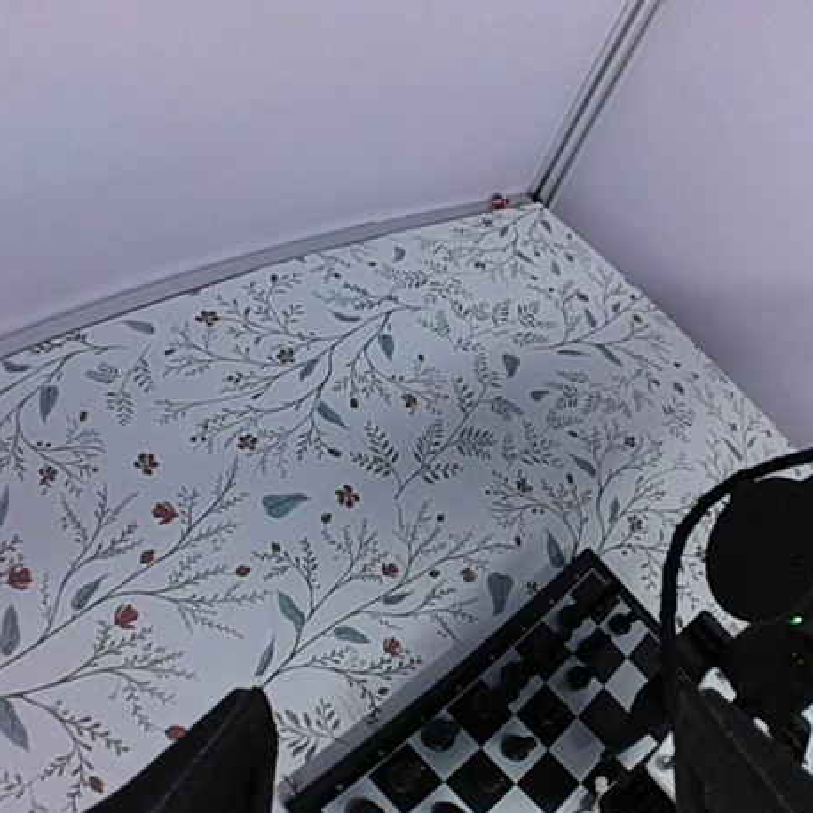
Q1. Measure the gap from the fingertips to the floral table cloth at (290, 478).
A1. 335 mm

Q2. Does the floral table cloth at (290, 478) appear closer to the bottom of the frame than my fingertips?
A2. no

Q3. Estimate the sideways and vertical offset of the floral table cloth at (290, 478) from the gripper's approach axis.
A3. left: 127 mm; down: 124 mm

